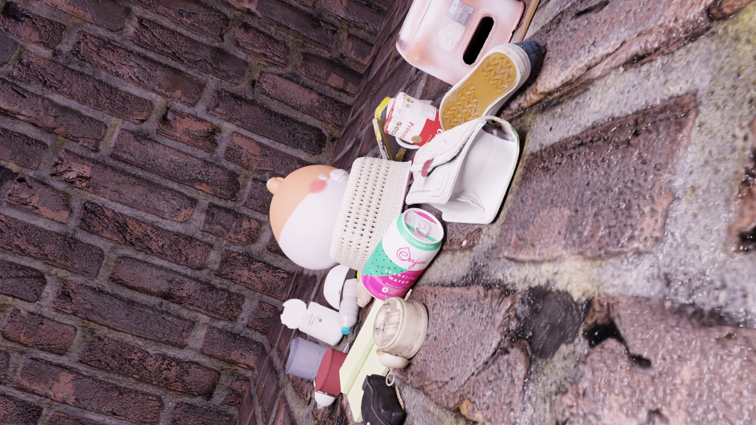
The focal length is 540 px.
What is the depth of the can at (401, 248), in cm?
91.3
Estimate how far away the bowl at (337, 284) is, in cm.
131.8
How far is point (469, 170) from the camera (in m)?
0.75
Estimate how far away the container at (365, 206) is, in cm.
109.3
